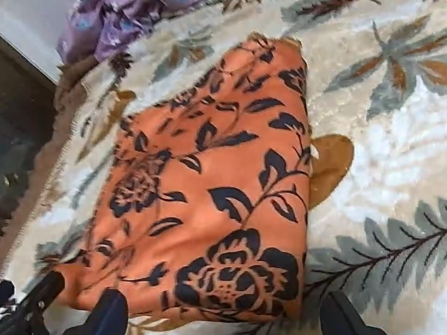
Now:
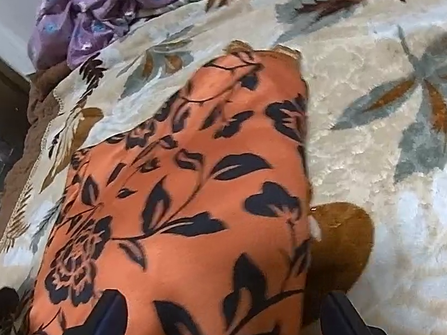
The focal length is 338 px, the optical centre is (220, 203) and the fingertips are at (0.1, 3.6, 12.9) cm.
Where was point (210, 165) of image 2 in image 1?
[243, 106]
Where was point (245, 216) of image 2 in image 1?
[269, 130]
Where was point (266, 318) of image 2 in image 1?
[287, 182]
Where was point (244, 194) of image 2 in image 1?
[268, 119]
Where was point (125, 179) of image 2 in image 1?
[176, 125]
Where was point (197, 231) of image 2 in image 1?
[238, 141]
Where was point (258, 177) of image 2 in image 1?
[276, 109]
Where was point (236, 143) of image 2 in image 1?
[260, 93]
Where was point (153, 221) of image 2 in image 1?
[204, 142]
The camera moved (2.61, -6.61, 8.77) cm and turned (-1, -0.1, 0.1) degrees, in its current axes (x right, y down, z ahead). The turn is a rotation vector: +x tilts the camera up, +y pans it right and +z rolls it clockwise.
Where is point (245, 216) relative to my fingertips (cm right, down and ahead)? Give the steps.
In image 1: (269, 130)
Lens distortion: small
With the camera's turn undone = (269, 130) rotated by (1, 0.1, -0.1) degrees = (270, 124)
Disparity in y = 124 - 216 = -92 px
Pixels from centre = 124 - 203 = -79 px
Depth = (focal length * move down - pixels from centre * move ahead) / disparity = (338 * (-6.61) - (-79) * 8.77) / (-92) = (-2234.18 - (-692.83)) / (-92) = -1541.35 / (-92) = 16.8 cm
Right of the camera = (x - centre x) * depth / focal length = (245 - 220) * 16.8 / 338 = 1.2 cm
Down from the camera = (y - centre y) * depth / focal length = (216 - 203) * 16.8 / 338 = 0.6 cm
From the fingertips = (right, down, depth) - fingertips = (1.2, 0.6, 16.8) - (0.1, 3.6, 12.9) = (1.1, -3.0, 3.9) cm
Would closing now pinch that exact spot? no
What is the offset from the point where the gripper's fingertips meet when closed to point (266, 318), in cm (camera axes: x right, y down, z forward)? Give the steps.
In image 1: (287, 182)
Lens distortion: small
With the camera's turn undone = (287, 182) rotated by (1, 0.1, -0.1) degrees = (288, 176)
Disparity in y = 176 - 318 = -142 px
Pixels from centre = 176 - 203 = -27 px
Depth = (focal length * move down - pixels from centre * move ahead) / disparity = (338 * (-6.61) - (-27) * 8.77) / (-142) = (-2234.18 - (-236.79)) / (-142) = -1997.39 / (-142) = 14.1 cm
Right of the camera ~ 2.0 cm
Down from the camera ~ 5.0 cm
From the fingertips = (right, down, depth) - fingertips = (2.0, 5.0, 14.1) - (0.1, 3.6, 12.9) = (1.9, 1.4, 1.2) cm
Would closing now pinch that exact spot? maybe
